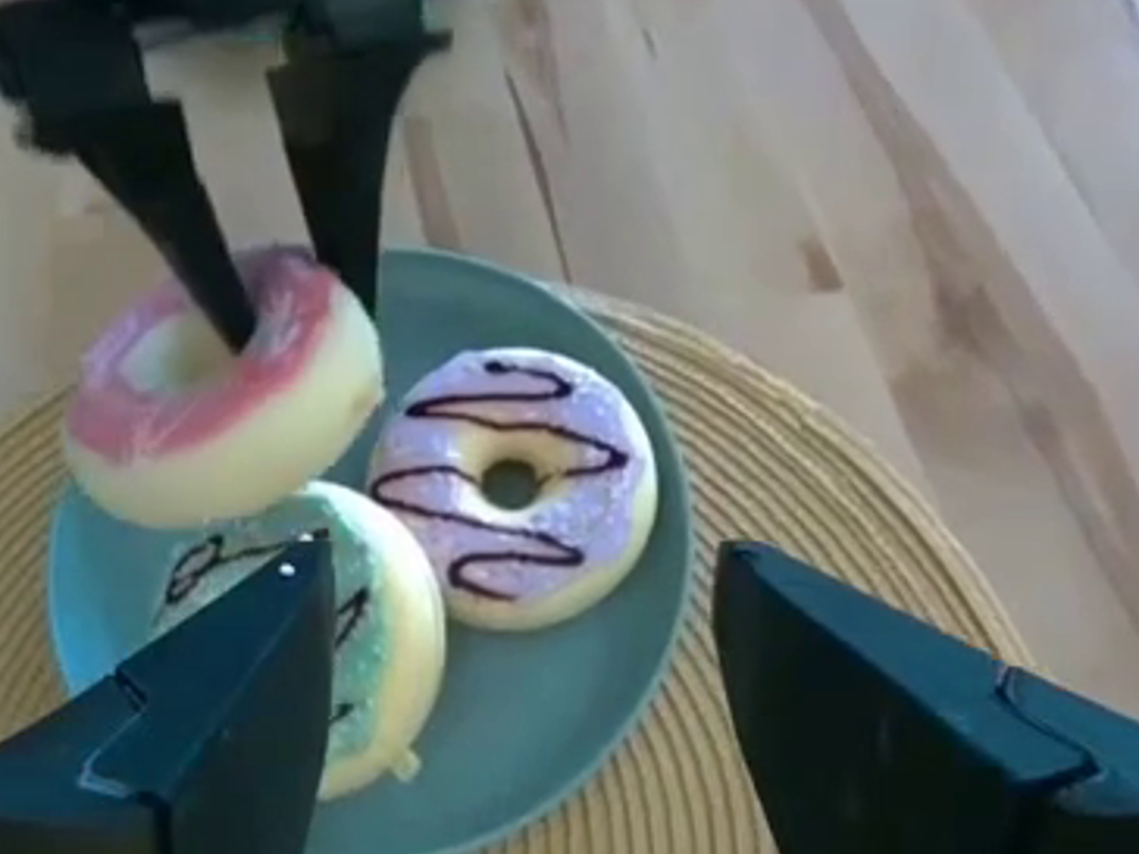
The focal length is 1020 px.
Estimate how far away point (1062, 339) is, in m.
0.32
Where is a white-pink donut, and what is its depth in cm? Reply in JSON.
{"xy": [208, 427], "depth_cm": 21.8}
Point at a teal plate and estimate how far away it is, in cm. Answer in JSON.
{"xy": [549, 692], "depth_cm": 28.1}
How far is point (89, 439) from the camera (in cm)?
22.8
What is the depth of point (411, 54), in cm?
22.6
